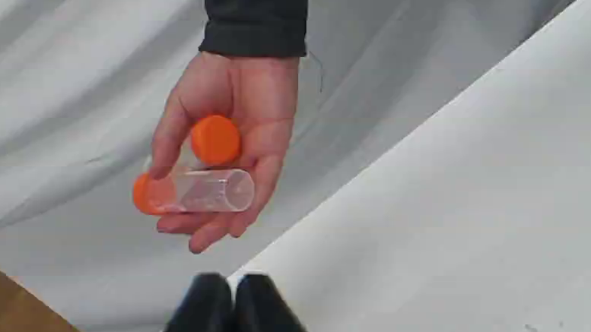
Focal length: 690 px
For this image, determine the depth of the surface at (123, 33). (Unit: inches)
37.7 inches
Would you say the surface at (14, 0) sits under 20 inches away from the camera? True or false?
false
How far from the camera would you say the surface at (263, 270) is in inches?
26.3 inches
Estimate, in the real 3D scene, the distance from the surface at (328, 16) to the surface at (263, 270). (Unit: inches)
18.9 inches
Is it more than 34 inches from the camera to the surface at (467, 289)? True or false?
false
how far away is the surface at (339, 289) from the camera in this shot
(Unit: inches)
21.8 inches
